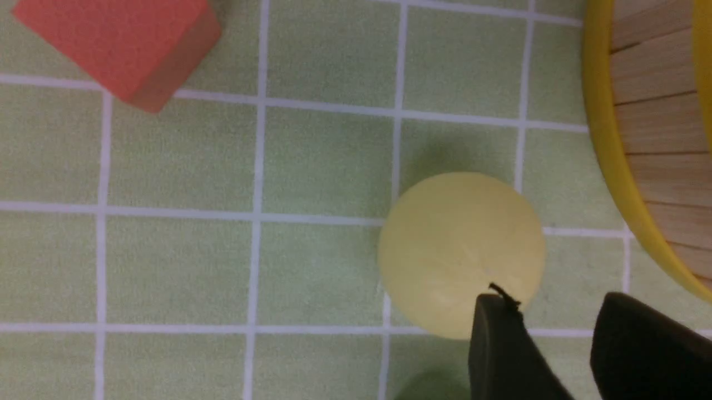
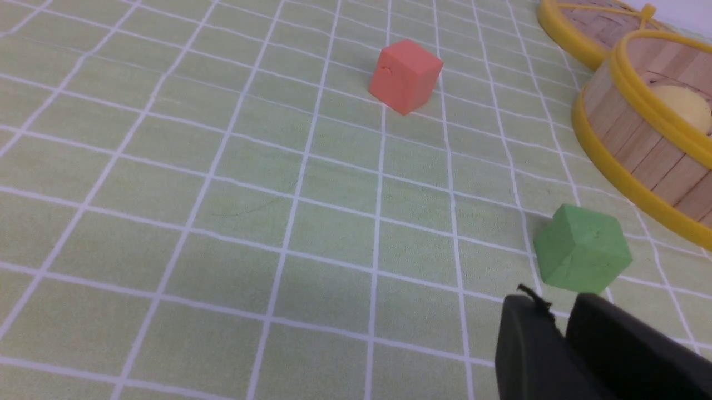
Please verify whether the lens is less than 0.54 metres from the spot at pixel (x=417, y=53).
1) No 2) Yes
2
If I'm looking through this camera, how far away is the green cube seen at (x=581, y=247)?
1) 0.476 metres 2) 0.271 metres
2
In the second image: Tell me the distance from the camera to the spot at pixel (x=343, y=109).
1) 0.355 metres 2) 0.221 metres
1
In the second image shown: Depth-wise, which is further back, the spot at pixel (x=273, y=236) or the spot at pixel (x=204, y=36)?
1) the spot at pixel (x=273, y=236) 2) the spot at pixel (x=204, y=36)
2
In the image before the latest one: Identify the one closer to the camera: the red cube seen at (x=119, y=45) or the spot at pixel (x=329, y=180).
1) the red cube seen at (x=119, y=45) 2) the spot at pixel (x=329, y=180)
1
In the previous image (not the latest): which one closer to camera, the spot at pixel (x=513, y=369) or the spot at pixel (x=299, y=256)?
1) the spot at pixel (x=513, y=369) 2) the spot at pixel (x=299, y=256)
1
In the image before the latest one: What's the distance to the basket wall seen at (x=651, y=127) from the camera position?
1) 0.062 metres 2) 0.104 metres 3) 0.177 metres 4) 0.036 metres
3
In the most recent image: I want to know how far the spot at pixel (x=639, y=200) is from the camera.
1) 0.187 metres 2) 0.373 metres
2
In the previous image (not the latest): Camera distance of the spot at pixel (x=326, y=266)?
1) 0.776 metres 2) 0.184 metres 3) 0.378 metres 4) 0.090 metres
2
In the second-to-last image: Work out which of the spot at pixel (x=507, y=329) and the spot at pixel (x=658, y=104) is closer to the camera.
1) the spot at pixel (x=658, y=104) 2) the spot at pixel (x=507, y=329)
2
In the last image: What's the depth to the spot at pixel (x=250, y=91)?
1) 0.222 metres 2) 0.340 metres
2
